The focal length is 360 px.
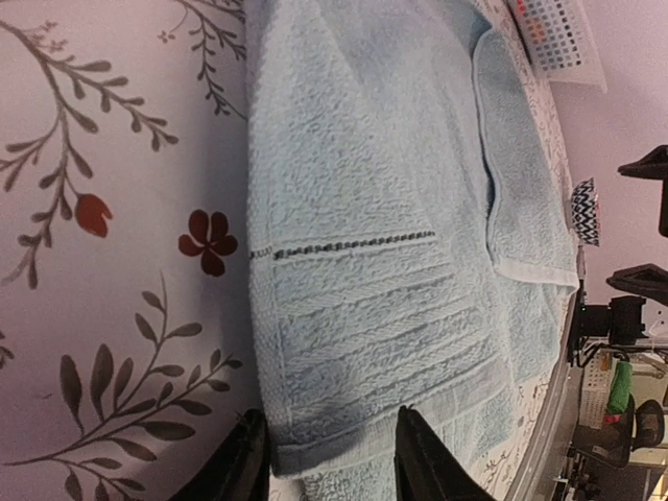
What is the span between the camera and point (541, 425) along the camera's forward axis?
0.379 meters

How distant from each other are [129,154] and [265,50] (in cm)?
4.7

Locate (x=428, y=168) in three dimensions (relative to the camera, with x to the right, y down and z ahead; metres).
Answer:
(0.047, -0.037, 0.165)

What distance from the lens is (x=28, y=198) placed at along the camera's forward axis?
0.189 ft

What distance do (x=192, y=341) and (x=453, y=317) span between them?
0.099 m

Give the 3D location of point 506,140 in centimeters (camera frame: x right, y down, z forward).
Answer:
(13.6, -8.1, 24.5)

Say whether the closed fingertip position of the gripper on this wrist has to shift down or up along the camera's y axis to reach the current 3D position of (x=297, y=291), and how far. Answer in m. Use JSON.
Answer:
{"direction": "up", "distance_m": 0.039}

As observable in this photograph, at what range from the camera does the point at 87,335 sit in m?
0.066

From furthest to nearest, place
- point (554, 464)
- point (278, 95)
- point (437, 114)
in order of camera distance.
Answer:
1. point (554, 464)
2. point (437, 114)
3. point (278, 95)

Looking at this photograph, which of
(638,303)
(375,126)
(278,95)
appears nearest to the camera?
(278,95)

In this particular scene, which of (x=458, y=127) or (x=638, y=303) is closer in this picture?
(x=458, y=127)

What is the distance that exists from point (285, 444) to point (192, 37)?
0.392 ft

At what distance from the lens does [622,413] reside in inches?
27.63

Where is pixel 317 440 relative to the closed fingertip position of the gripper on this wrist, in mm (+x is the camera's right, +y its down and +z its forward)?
(-4, 6, 2)

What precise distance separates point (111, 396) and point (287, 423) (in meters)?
0.048

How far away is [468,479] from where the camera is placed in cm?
5.8

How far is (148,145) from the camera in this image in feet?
0.257

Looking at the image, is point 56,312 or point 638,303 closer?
point 56,312

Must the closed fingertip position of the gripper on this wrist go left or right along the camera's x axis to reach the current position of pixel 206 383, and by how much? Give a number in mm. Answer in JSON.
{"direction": "left", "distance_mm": 33}

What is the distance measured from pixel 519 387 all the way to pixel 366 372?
0.263 meters

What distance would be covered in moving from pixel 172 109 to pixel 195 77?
0.041 feet

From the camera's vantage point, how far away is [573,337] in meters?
0.516

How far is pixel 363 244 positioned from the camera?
0.360 feet

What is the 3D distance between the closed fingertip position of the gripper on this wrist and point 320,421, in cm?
0.4

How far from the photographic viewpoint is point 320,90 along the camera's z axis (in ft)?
0.333

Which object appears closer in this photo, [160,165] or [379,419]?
[160,165]

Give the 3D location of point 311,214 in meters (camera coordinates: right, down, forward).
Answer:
(-0.005, -0.009, 0.100)
